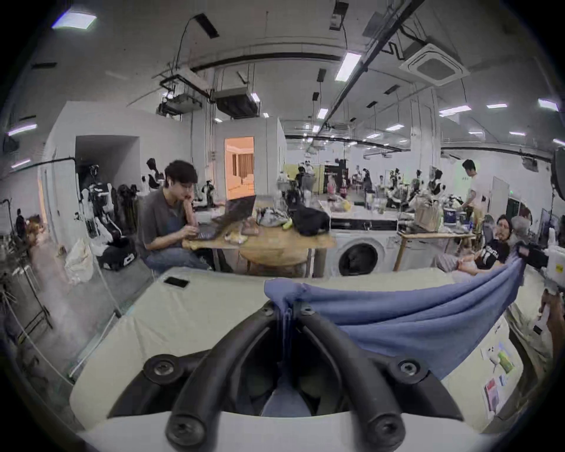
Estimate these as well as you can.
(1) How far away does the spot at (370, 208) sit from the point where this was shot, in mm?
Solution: 1284 millimetres
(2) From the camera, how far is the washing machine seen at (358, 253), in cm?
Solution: 123.9 centimetres
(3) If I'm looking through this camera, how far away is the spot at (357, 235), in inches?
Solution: 45.7 inches
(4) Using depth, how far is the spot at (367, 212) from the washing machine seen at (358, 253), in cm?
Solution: 35.5 centimetres
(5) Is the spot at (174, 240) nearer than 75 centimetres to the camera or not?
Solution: no
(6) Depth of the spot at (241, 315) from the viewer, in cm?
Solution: 70.7 centimetres
